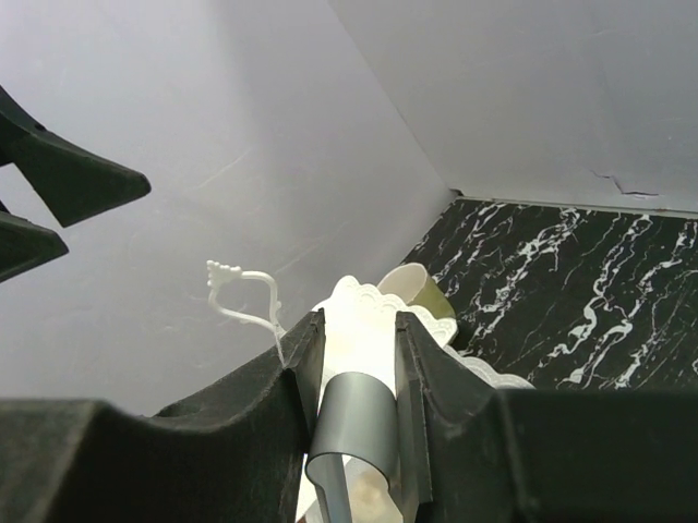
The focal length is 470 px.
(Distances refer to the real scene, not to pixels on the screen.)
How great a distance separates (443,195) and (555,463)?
97.0 centimetres

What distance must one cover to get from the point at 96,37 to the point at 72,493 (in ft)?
2.50

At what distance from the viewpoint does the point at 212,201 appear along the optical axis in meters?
0.76

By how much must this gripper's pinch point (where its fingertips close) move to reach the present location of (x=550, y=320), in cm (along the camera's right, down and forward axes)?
(24.9, 5.5, 42.4)

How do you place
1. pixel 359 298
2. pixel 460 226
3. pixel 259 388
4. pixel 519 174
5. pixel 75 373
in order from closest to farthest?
pixel 259 388 → pixel 359 298 → pixel 75 373 → pixel 519 174 → pixel 460 226

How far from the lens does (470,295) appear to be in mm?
698

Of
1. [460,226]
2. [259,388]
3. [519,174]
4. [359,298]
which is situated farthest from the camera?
[460,226]

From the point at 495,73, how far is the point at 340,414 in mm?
667

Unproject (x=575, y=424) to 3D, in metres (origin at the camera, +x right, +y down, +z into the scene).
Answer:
(0.016, 0.011, 0.031)

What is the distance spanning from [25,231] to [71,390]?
1.842 ft

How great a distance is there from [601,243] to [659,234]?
0.227 ft

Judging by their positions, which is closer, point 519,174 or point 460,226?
point 519,174

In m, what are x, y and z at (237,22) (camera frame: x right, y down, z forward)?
(-0.169, -0.364, 0.733)

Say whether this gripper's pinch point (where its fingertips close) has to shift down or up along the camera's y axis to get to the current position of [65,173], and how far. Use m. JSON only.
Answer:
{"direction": "up", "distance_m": 0.077}

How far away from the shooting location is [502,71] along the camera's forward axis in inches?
25.82

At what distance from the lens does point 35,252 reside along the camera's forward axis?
9.41 inches

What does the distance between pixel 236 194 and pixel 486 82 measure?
42.4 centimetres

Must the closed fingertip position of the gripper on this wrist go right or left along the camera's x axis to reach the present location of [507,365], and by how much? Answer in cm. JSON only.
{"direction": "right", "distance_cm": 19.2}

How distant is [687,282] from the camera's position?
19.39 inches

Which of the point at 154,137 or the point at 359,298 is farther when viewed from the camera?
the point at 154,137

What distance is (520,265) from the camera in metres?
0.68

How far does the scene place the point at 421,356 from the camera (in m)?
0.10

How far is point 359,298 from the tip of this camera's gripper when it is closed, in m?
0.22

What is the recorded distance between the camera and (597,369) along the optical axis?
0.49 metres

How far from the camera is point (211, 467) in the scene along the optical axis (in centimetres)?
5.1

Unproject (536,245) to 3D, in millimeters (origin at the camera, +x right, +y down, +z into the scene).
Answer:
(280, -24, 688)

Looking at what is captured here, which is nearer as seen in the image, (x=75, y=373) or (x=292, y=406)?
(x=292, y=406)
